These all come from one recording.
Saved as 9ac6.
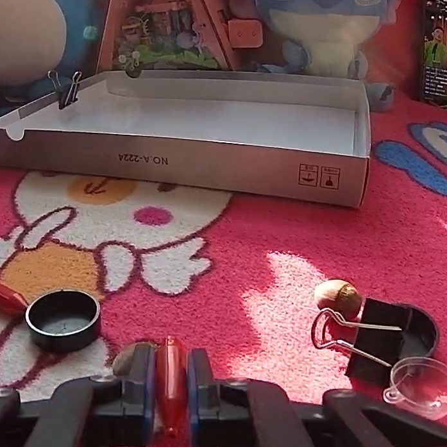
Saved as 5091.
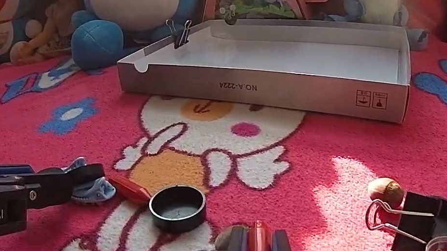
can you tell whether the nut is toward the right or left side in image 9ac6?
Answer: Right
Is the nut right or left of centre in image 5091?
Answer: Right
